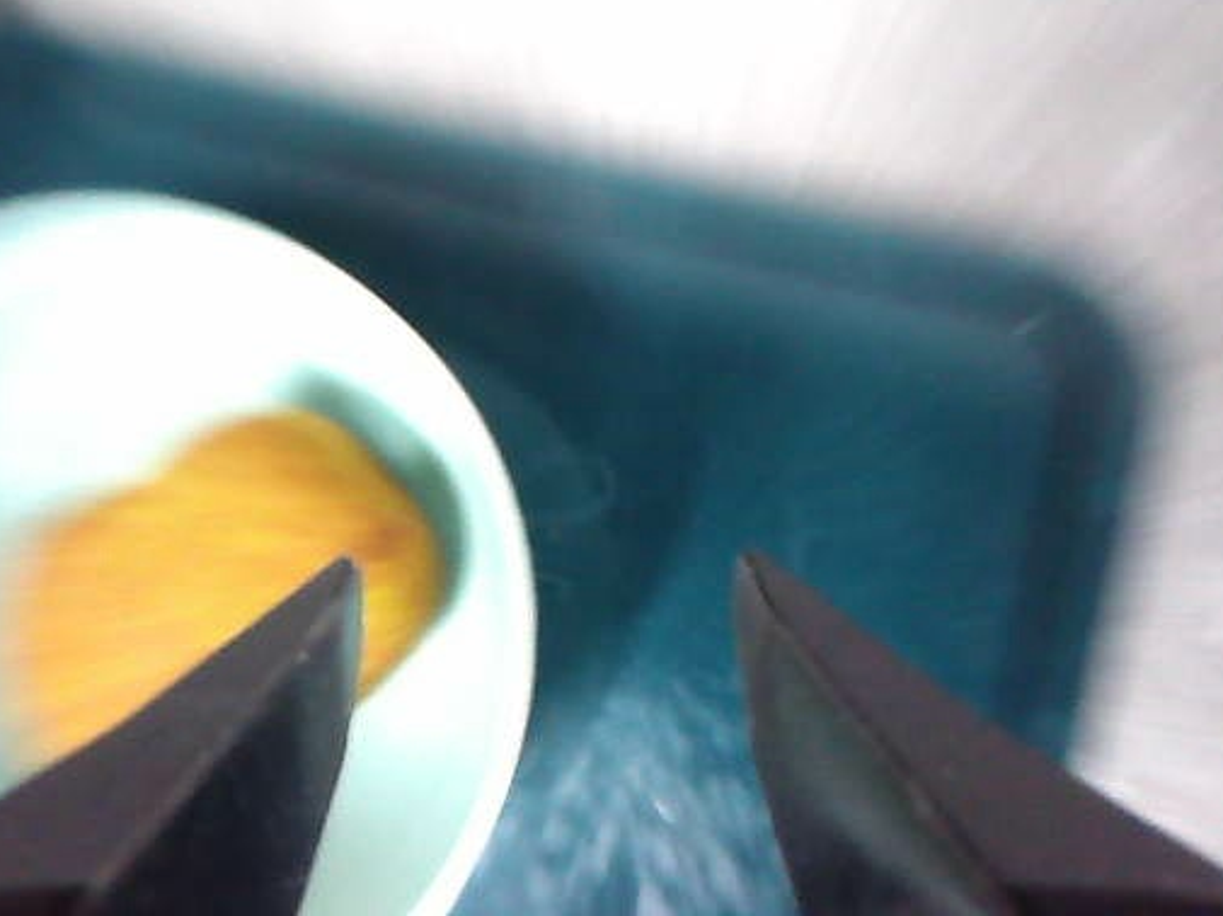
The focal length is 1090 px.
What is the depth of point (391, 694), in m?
0.188
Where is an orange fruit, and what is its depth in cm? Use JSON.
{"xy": [209, 565], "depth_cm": 16.7}
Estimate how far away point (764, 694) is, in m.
0.107
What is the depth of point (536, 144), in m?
0.215
